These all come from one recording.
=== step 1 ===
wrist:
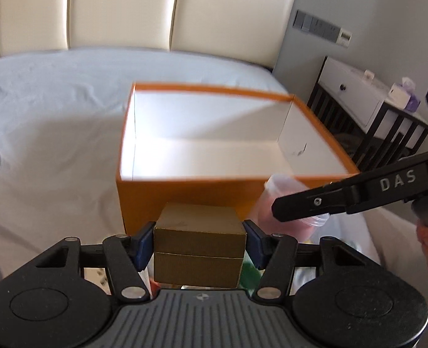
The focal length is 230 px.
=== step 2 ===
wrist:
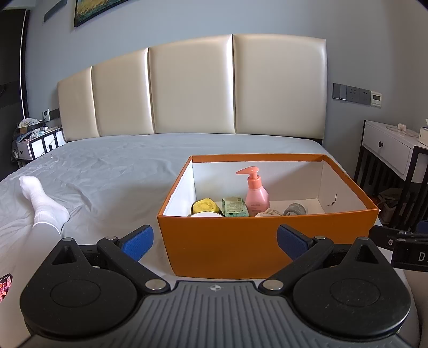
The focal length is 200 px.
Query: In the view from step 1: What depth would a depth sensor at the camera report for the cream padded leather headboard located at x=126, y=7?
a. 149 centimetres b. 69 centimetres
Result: b
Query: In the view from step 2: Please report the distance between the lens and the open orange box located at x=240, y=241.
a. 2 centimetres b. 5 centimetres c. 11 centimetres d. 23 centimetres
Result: d
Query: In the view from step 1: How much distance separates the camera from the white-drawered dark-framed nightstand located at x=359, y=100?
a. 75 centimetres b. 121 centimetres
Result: a
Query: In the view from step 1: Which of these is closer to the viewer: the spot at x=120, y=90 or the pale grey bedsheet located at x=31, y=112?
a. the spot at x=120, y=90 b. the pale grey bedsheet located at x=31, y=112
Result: b
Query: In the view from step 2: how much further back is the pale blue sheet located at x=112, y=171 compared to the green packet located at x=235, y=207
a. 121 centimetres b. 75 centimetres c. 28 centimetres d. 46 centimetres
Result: c
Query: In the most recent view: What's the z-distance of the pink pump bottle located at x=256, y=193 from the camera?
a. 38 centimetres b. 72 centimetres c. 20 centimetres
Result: a
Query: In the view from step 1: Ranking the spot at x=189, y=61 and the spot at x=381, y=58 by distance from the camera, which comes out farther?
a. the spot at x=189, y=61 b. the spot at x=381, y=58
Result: b
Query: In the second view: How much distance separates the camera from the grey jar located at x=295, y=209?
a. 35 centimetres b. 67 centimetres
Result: a
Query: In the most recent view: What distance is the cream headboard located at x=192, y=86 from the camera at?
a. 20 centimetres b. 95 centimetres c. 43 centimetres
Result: b
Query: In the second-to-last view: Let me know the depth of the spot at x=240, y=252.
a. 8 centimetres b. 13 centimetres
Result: b
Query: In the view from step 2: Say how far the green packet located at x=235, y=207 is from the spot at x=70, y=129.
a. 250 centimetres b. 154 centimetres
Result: b
